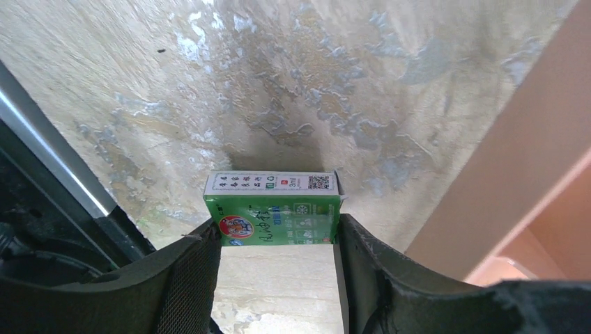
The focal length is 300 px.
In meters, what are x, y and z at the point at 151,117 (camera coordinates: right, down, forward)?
(-0.065, -0.023, 0.131)

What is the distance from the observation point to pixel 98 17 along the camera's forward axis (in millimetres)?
108

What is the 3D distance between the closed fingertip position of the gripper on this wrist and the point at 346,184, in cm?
3.5

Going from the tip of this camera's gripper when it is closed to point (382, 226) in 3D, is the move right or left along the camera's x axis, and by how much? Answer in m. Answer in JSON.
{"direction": "right", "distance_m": 0.054}

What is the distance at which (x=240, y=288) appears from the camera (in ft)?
0.679

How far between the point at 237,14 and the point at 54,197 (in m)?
0.133

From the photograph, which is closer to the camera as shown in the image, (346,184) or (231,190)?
(231,190)

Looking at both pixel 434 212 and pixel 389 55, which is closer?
pixel 389 55

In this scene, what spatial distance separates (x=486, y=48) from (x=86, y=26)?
14.8 cm

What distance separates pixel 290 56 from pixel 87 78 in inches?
3.34

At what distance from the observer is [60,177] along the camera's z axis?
0.150 m

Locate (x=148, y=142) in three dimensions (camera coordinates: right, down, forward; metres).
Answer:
(-0.071, -0.013, 0.139)

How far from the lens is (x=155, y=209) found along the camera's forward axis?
165mm

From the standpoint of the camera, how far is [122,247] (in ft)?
0.595

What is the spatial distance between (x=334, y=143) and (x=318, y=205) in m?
0.031

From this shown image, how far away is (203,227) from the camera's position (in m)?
0.123

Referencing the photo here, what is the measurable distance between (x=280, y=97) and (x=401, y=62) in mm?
49

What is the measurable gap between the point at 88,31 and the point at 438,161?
0.154m

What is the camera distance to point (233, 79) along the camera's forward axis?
120 mm

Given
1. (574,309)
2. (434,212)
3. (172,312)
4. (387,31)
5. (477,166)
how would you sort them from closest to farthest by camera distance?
(574,309) → (172,312) → (387,31) → (477,166) → (434,212)

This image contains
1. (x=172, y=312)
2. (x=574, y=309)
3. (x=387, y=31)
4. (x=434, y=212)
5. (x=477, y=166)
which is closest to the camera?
(x=574, y=309)

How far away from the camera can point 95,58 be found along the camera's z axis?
4.61 inches

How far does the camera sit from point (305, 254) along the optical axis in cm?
18.2

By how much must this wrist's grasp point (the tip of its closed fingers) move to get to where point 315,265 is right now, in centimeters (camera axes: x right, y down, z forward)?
(1.7, 3.5, 4.0)

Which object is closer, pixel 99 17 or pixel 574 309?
pixel 574 309

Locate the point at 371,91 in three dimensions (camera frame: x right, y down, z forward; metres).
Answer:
(0.029, -0.032, 0.121)

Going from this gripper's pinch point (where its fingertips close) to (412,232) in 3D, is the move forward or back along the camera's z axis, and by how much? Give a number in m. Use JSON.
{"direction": "forward", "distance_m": 0.020}
